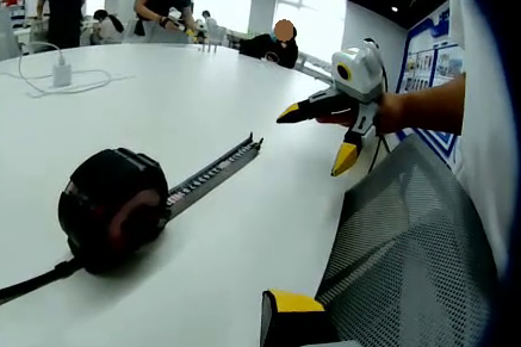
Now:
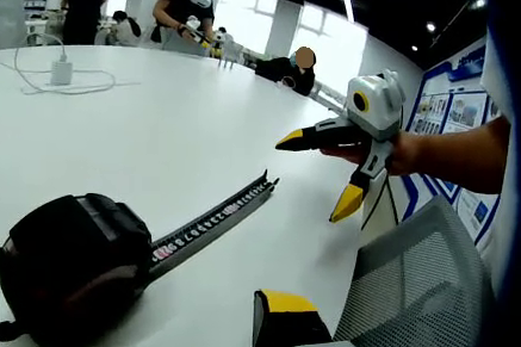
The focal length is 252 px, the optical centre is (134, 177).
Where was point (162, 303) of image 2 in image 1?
[180, 236]
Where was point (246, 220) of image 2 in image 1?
[239, 172]
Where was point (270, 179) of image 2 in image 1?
[255, 140]
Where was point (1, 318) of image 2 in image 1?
[57, 264]
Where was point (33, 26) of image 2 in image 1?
[17, 36]
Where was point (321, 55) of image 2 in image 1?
[302, 27]
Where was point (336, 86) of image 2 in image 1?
[321, 56]
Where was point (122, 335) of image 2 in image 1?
[153, 262]
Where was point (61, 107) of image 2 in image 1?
[68, 105]
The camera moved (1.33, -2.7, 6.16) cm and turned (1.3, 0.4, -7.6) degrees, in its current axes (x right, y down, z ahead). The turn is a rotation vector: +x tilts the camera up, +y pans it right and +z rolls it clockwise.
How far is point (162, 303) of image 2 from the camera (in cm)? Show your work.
Same point in image 1: (180, 236)
Lens distortion: too large to triangulate
Depth by eye ≈ 17.0 cm
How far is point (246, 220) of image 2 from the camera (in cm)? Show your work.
Same point in image 1: (239, 172)
Lens distortion: too large to triangulate
Depth by eye ≈ 26.2 cm
